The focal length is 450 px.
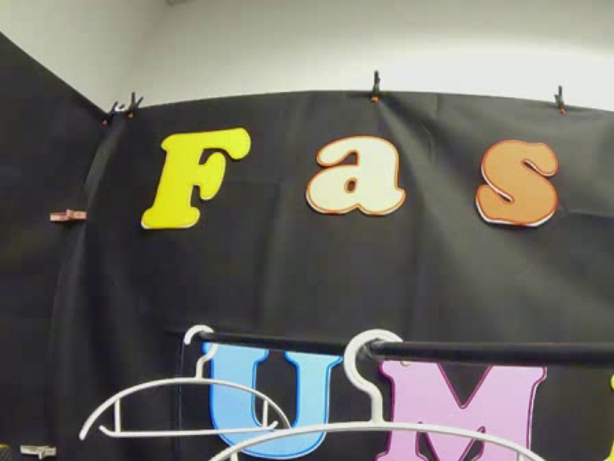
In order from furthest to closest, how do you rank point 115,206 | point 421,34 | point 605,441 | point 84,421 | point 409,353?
point 421,34
point 115,206
point 84,421
point 605,441
point 409,353

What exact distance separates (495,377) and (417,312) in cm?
24.5

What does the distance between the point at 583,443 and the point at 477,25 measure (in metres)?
1.730

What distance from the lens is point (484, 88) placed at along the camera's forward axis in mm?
1306

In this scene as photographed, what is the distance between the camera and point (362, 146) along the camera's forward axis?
117.8cm

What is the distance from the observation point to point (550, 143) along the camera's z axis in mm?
1078

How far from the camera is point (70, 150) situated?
119.9 cm

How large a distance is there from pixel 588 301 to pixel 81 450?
4.585 feet

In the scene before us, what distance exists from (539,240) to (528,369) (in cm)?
36.2

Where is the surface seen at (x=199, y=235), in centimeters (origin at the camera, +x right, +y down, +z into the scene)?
(-28.8, 0.7, 114.7)

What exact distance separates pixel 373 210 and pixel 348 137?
26.9cm

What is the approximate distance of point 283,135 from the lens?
1.235m

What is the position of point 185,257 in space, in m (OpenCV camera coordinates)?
(-0.322, 0.070, 1.126)

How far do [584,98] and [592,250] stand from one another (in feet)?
2.380

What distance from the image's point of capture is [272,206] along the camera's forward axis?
3.760ft

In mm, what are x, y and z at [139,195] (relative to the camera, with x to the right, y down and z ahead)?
(-497, -128, 1223)

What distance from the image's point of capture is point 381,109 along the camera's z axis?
1.226 metres

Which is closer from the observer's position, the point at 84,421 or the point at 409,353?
the point at 409,353

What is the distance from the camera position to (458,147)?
3.689 ft

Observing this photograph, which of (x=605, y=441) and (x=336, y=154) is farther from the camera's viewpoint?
(x=336, y=154)

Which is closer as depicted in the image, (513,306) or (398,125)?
(513,306)

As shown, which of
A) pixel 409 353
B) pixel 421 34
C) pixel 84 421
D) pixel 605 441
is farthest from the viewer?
pixel 421 34

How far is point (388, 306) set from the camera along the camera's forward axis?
0.966 metres
